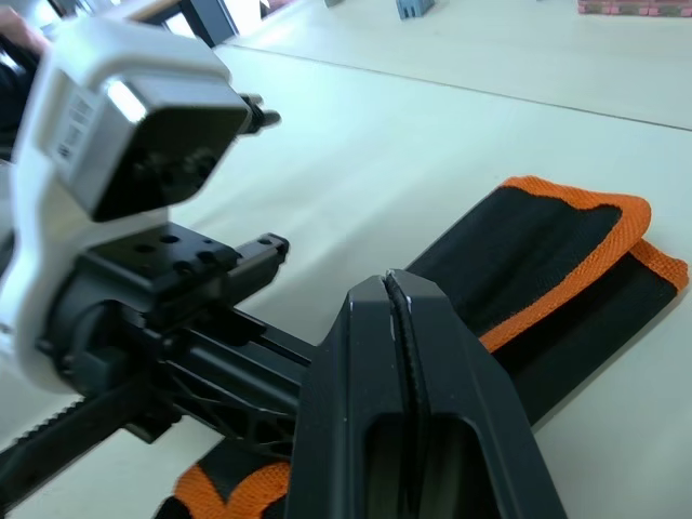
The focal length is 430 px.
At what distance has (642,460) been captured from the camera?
0.349 feet

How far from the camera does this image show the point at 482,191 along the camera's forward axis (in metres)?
0.193

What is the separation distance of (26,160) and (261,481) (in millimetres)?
103

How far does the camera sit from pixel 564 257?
15.3 cm

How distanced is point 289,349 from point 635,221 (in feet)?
0.420

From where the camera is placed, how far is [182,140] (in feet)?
0.355

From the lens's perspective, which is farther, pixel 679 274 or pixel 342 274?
pixel 342 274

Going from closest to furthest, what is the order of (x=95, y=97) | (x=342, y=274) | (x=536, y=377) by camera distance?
(x=95, y=97) → (x=536, y=377) → (x=342, y=274)

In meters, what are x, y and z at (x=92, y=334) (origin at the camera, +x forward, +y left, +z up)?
(0.111, 0.067, -0.021)

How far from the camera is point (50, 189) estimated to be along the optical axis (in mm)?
107

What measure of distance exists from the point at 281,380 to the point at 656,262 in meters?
0.128

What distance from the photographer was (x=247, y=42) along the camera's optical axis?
590 mm

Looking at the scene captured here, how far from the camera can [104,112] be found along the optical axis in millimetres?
95

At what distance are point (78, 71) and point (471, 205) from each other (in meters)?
0.153

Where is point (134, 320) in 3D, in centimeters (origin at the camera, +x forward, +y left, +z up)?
(11.3, 5.7, -1.7)

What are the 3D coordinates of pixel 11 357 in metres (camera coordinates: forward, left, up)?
(0.118, 0.095, -0.028)

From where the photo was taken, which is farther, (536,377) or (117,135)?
(536,377)

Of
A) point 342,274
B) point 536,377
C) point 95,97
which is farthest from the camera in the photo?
point 342,274

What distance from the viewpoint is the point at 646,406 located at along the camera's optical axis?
4.54 inches

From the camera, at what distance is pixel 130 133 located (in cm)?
9.6

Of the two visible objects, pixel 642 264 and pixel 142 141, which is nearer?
pixel 142 141

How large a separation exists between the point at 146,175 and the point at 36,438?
0.223ft

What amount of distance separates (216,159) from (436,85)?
213 millimetres
